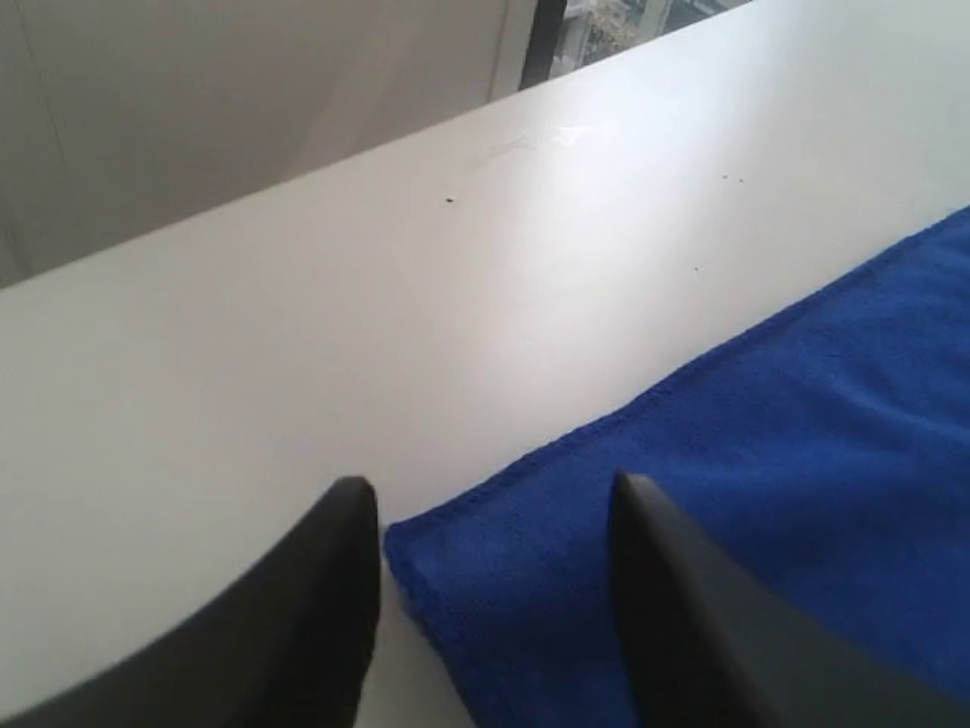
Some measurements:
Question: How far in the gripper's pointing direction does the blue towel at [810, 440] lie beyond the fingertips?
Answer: 10.1 centimeters

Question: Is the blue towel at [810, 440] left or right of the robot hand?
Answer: right

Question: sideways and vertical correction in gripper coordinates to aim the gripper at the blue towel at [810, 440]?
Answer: right by 9.8 centimeters, down by 3.9 centimeters

